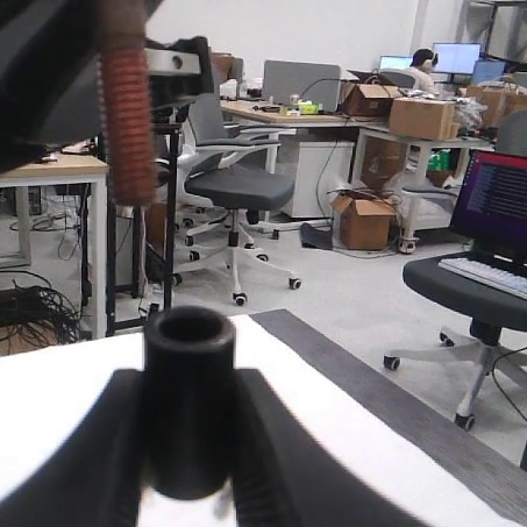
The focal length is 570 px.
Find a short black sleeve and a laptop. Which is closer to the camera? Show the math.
Short black sleeve: at (189, 349), depth: about 10.1 cm
Laptop: at (513, 215), depth: about 195.6 cm
Compare the depths: 10.1 < 195.6
Answer: short black sleeve
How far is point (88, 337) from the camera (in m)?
2.120
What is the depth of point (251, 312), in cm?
264.1
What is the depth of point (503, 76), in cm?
446.2
